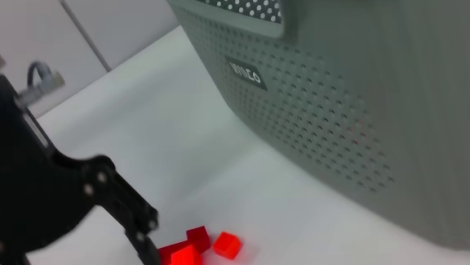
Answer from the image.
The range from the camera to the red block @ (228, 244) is 37 cm.
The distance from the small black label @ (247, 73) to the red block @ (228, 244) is 13 cm.
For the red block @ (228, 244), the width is 2 cm.
